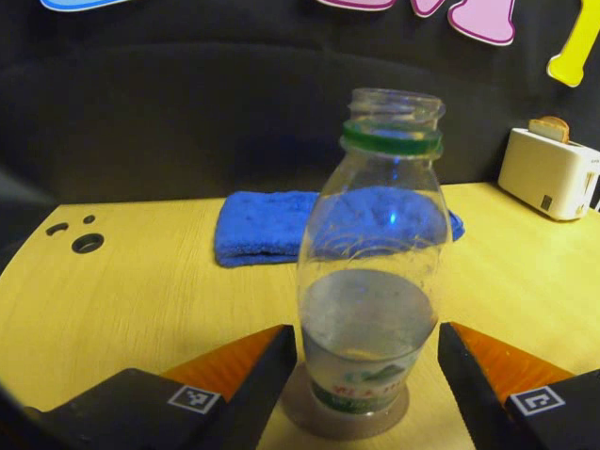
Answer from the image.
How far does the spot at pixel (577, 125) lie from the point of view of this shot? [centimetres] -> Somewhere near 46.0 centimetres.
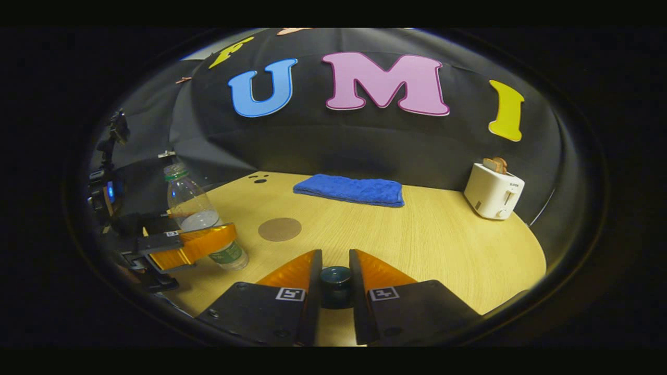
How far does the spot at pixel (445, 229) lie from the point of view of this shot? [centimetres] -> Somewhere near 31.3 centimetres.
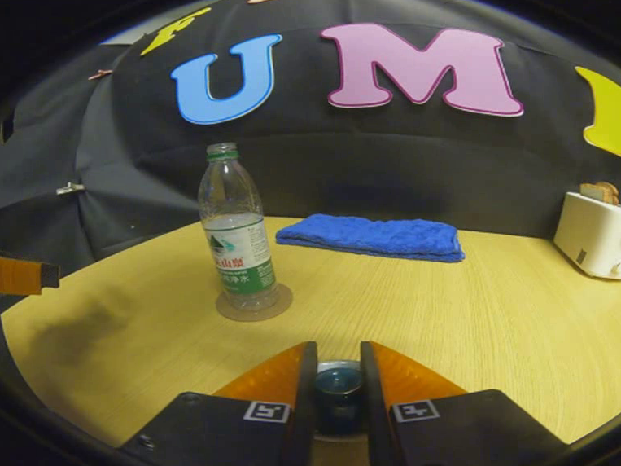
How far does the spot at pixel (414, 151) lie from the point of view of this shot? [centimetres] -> Somewhere near 43.1 centimetres.
